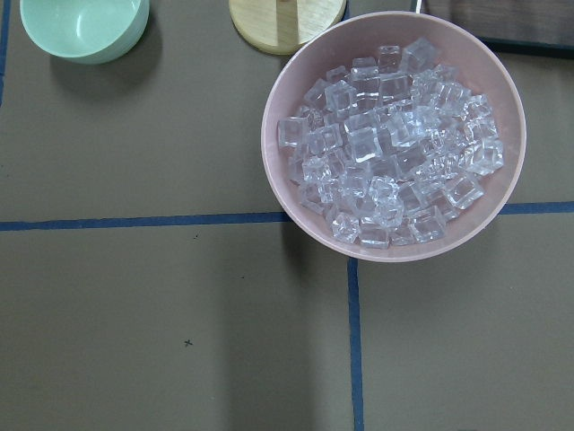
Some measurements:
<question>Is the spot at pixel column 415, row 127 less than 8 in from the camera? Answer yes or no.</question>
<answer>No.</answer>
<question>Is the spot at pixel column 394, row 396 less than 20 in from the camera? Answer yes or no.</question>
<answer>Yes.</answer>
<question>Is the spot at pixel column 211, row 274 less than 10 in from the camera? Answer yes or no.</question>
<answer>No.</answer>
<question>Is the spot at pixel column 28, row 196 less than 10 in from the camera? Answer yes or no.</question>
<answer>No.</answer>
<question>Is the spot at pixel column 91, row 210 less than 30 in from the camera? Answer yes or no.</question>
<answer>Yes.</answer>
